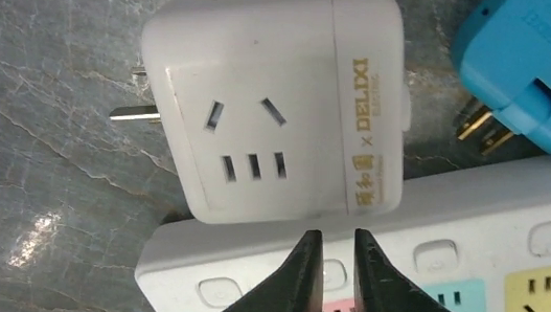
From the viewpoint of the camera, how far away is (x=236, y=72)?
10.1cm

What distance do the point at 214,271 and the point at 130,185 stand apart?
2.06 inches

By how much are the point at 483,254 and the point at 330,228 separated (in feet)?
0.19

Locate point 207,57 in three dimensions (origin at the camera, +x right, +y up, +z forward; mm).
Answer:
(-14, 21, 100)

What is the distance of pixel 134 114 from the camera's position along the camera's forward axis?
175 millimetres

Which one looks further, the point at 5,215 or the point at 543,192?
the point at 5,215

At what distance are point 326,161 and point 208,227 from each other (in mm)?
87

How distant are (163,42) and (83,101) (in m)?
0.09

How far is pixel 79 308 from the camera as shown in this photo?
23.6 cm

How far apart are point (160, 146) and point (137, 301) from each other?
92 mm

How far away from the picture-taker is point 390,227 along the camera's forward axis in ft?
0.50

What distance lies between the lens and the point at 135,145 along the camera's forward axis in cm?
18.3

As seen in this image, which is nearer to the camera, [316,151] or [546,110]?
[316,151]

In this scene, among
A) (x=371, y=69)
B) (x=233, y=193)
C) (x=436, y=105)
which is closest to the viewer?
(x=371, y=69)

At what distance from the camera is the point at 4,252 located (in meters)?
0.22

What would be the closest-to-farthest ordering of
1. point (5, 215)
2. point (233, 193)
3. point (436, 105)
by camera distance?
point (233, 193) → point (436, 105) → point (5, 215)

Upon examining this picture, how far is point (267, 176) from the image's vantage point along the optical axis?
114 mm

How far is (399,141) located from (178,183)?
109mm

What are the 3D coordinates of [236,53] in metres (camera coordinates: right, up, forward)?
(-0.008, 0.021, 0.099)

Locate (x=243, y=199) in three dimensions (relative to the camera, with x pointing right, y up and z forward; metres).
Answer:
(-0.008, -0.011, 0.119)

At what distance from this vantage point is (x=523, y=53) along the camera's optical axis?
0.13m

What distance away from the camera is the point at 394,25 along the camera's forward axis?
9.4cm
